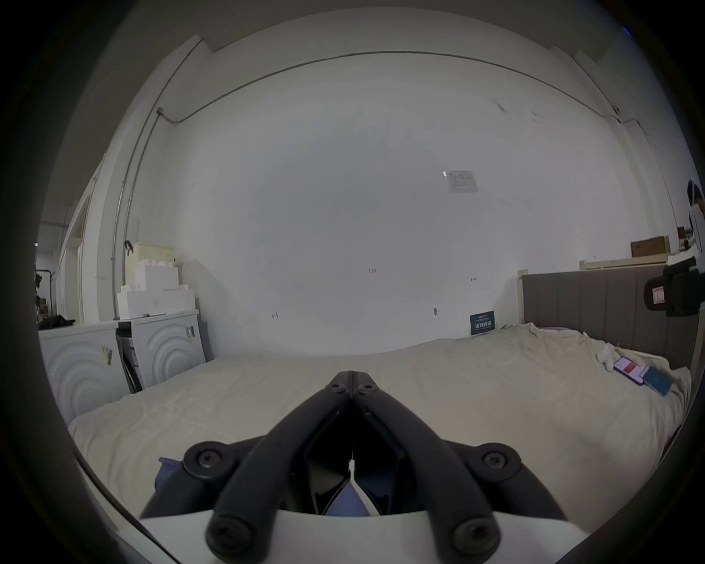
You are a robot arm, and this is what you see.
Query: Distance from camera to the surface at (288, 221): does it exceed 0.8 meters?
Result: yep
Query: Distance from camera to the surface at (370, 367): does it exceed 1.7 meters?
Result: nope
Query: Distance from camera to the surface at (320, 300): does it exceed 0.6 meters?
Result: yep
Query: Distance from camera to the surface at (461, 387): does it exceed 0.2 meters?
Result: yep
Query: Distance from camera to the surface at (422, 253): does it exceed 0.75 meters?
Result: yep
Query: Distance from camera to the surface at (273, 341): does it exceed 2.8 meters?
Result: nope
